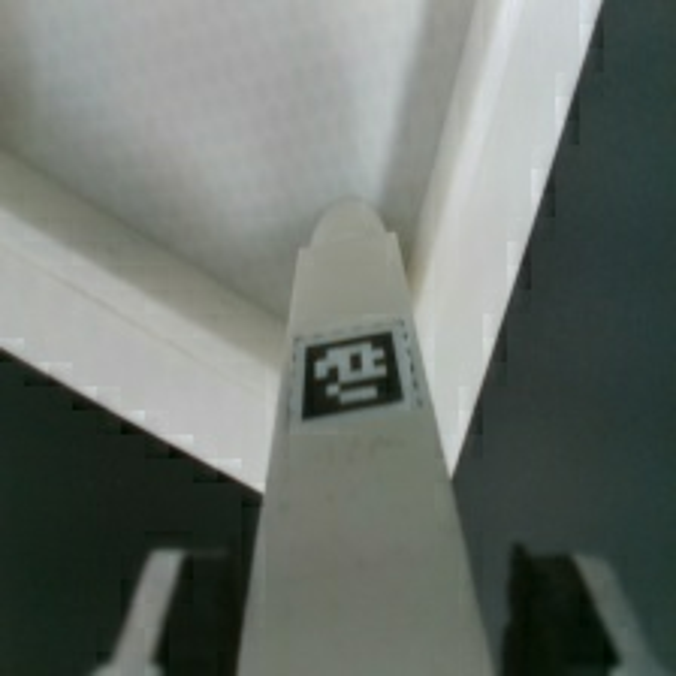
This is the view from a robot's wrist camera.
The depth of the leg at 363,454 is 0.085 metres.
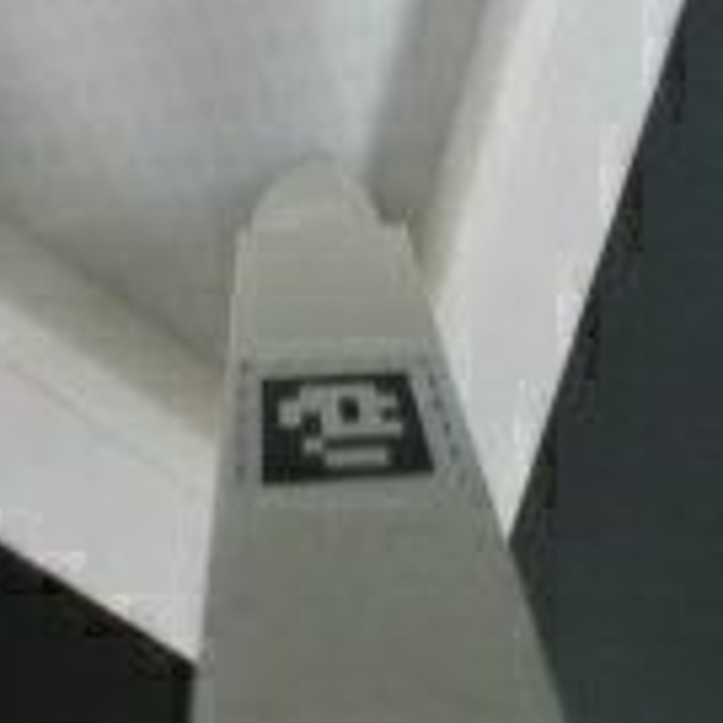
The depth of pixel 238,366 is 0.105 metres.
